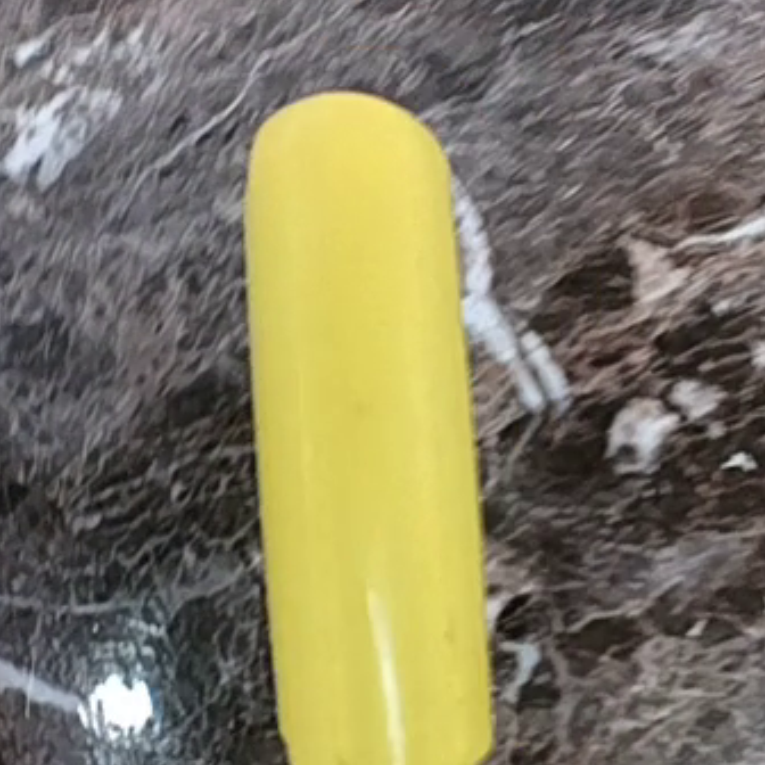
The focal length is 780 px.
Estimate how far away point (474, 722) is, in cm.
5.8
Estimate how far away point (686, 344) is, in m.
0.15
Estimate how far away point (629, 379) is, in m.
0.15
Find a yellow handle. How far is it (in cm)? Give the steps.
Pixel: (363, 374)
Opposite edges: (266, 571), (482, 555)
Span in pixels = √((482 − 266)² + (571 − 555)²) = 217 px
Physical span ≈ 1.6 cm
Depth = focal length × physical span ÷ span in pixels = 780 × 1.6 ÷ 217 = 5.8 cm
